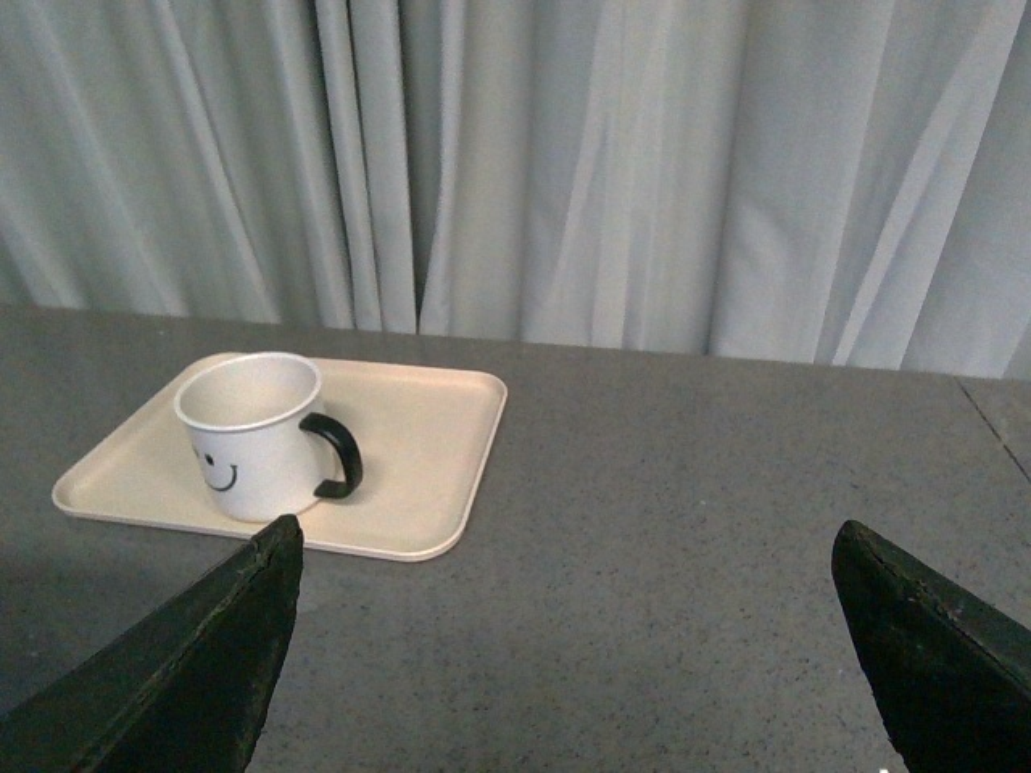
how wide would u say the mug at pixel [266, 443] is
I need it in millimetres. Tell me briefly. It's about 88 mm across.
